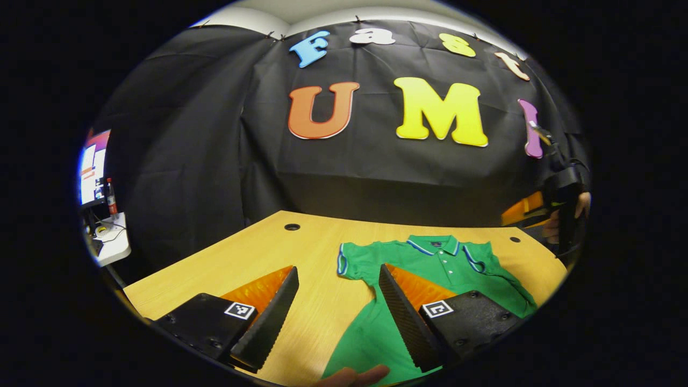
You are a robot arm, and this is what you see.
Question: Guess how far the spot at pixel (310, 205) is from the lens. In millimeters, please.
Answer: 665 millimeters

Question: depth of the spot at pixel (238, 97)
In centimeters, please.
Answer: 58.4 centimeters

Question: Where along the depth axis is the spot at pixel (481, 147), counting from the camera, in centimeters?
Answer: 43.1 centimeters

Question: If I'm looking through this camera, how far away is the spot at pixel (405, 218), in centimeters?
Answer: 58.1 centimeters

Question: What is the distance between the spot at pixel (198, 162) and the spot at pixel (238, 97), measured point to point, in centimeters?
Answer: 40.6 centimeters

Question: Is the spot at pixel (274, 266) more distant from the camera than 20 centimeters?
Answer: yes

